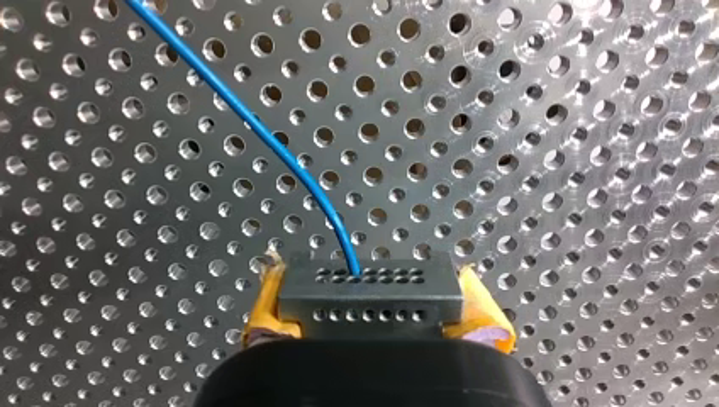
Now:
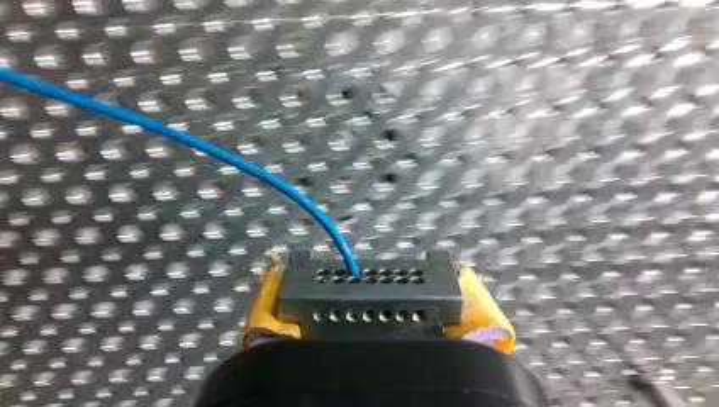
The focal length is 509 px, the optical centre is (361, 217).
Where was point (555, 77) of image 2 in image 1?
out of view
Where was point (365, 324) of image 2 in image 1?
moved
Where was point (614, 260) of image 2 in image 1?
out of view
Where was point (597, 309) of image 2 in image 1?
out of view
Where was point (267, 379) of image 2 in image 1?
on the gripper
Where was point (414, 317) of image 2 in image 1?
moved
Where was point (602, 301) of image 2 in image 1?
out of view
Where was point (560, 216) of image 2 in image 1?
out of view
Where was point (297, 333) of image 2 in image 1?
moved
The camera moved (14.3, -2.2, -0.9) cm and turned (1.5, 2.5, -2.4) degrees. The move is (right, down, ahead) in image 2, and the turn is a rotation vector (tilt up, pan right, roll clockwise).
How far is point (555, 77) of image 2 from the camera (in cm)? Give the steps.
Match in image 1: out of view, so can't triangulate
Estimated depth ≈ 21.7 cm
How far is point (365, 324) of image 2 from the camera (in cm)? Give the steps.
Match in image 1: it moved, so can't triangulate
Estimated depth ≈ 11.1 cm
